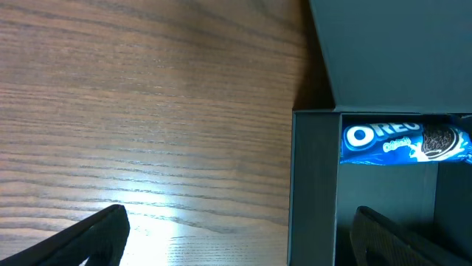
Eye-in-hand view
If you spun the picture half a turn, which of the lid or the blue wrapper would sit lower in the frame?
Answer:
the lid
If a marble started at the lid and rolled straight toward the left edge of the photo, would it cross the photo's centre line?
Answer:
yes
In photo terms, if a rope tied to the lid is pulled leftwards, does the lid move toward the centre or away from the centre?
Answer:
toward the centre
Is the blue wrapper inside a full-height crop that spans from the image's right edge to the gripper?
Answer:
yes
